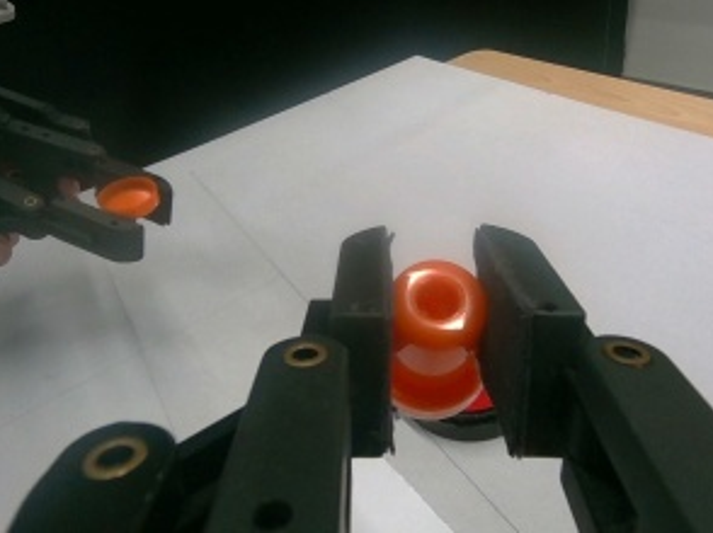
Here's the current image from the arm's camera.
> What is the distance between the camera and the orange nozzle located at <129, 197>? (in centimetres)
24.5
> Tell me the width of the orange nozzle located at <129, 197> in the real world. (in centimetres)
2.7
